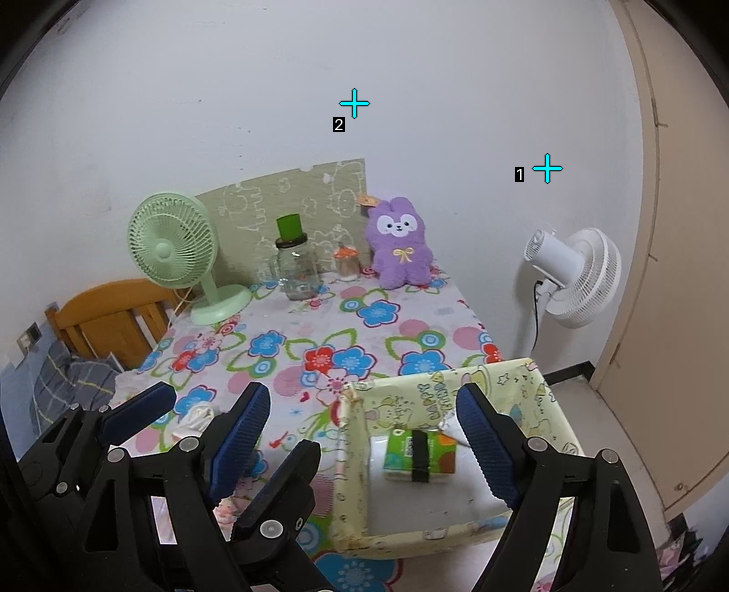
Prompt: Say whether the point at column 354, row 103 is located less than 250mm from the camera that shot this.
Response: Nope.

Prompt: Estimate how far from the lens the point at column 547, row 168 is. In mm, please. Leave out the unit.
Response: 612

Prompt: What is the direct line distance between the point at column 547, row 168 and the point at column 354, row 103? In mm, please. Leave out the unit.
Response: 572

